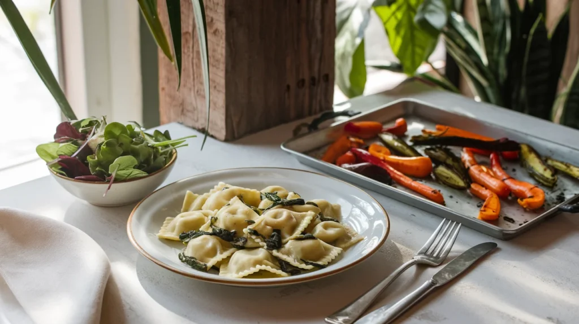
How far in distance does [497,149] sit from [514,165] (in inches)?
2.0

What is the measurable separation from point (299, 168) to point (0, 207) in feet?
1.88

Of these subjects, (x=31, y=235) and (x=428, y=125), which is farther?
(x=428, y=125)

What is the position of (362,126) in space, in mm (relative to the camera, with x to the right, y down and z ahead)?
(168, -82, 1388)

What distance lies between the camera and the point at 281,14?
1.37m

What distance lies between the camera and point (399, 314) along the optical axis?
2.55ft

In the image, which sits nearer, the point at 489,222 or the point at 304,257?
the point at 304,257

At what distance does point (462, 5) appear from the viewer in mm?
2631

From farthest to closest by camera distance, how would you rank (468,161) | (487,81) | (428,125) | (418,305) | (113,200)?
1. (487,81)
2. (428,125)
3. (468,161)
4. (113,200)
5. (418,305)

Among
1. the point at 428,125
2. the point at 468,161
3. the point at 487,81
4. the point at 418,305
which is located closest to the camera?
the point at 418,305

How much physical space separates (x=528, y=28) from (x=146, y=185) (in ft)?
4.98

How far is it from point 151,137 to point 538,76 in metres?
1.39

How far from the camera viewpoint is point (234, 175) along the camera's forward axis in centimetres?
109

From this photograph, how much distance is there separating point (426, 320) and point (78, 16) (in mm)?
1272

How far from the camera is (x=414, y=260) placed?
2.90 feet

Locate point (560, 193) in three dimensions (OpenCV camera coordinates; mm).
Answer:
(517, 60, 1156)

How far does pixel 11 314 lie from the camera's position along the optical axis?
75 cm

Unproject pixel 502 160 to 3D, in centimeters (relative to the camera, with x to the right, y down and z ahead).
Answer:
(46, 0, 131)

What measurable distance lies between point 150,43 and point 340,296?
1198mm

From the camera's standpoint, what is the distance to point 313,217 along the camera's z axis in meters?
0.90

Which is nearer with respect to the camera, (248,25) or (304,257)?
(304,257)

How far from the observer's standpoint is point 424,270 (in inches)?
35.1

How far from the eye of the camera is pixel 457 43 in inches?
86.2
